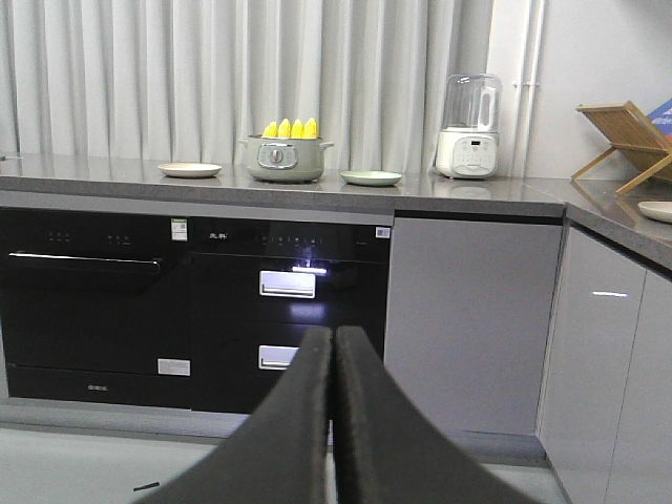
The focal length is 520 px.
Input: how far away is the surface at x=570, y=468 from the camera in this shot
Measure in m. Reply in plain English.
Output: The distance between the lens and the surface at x=570, y=468 is 1.35 m.
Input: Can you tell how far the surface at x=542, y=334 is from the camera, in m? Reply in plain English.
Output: Relative to the camera, the surface at x=542, y=334 sits at a depth of 1.51 m.
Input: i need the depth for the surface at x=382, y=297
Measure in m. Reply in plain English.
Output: From the lens, the surface at x=382, y=297 is about 1.51 m away.
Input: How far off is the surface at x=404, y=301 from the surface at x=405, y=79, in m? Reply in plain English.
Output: The direct distance between the surface at x=405, y=79 and the surface at x=404, y=301 works out to 0.90 m.
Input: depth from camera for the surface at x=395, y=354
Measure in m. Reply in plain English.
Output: The image puts the surface at x=395, y=354 at a depth of 1.55 m.
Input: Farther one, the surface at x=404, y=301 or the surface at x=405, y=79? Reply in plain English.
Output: Depth comparison of the surface at x=404, y=301 and the surface at x=405, y=79: the farther is the surface at x=405, y=79.
